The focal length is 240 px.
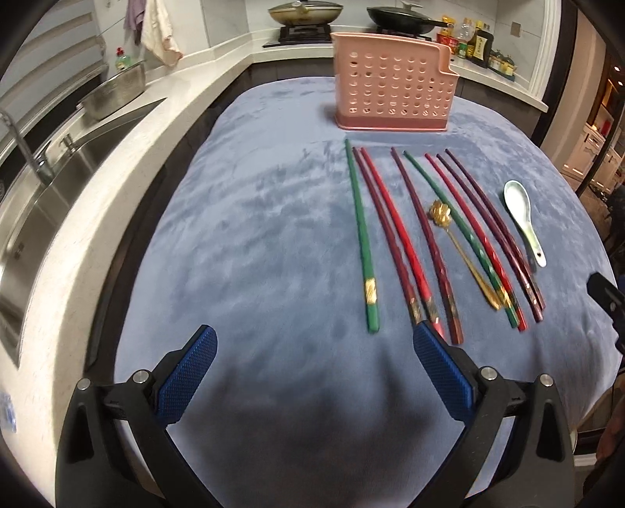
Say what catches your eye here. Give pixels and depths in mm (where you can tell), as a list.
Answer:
- metal bowl [115, 92]
- gold flower spoon [441, 213]: 204 mm
- steel sink [49, 191]
- white ceramic spoon [522, 213]
- pink perforated utensil holder [393, 80]: 245 mm
- blue-grey cloth-covered table [254, 235]: 207 mm

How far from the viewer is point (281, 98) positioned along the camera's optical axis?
40.4 centimetres

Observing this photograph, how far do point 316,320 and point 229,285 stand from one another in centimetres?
7.4

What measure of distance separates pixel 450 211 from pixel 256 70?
31.67 inches

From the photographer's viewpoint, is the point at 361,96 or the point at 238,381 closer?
the point at 238,381

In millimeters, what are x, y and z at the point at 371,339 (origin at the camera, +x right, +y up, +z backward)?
(41, -60, -158)

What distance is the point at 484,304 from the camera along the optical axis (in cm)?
16.2

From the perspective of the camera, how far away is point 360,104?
0.280 meters

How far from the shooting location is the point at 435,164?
0.844 feet

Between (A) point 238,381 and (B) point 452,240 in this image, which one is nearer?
(A) point 238,381

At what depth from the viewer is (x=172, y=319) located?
0.553 ft

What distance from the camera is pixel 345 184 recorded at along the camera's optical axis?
0.792ft

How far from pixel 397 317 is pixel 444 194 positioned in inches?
6.10

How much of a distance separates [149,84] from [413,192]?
95.3cm

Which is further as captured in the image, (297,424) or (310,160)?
(310,160)

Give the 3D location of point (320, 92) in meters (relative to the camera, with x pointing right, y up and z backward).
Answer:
(0.017, 0.331, -0.415)

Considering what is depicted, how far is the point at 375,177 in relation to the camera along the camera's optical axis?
245mm

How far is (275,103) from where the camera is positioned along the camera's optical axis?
383mm
